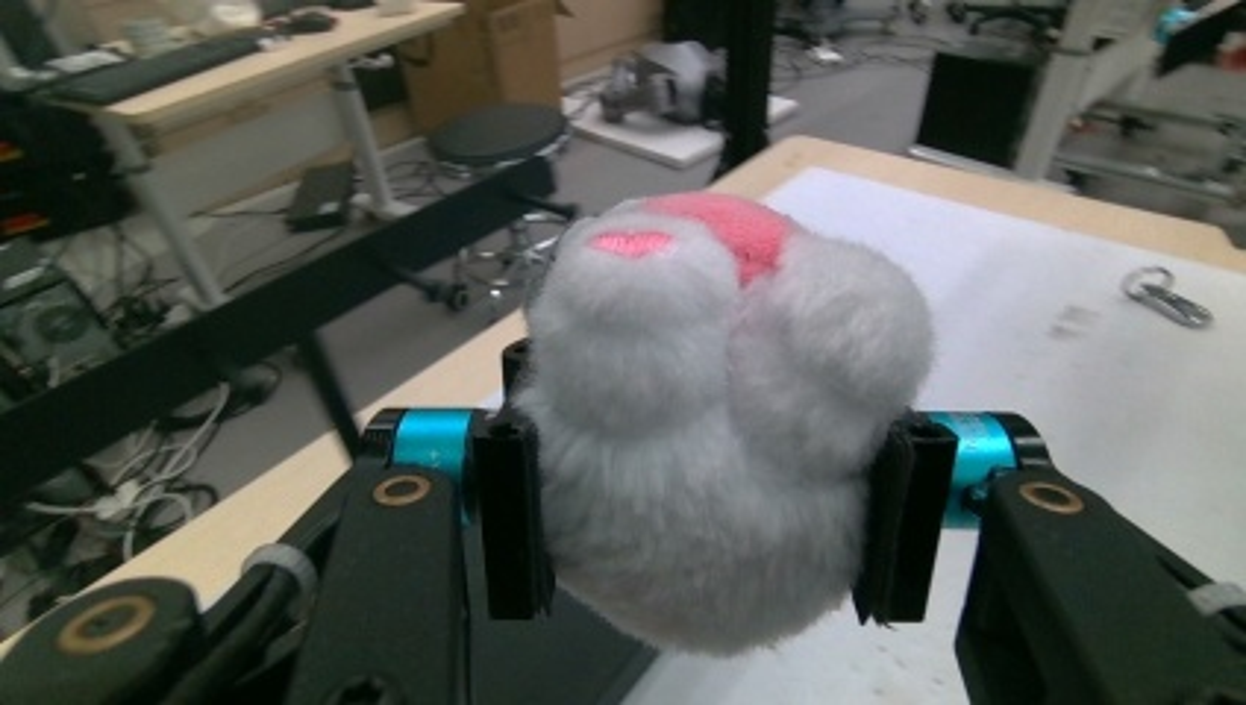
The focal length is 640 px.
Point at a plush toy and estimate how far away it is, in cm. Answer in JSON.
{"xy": [730, 330], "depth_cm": 7.8}
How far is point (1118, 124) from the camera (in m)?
2.261
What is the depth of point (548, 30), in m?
2.166
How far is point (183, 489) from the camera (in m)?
1.249
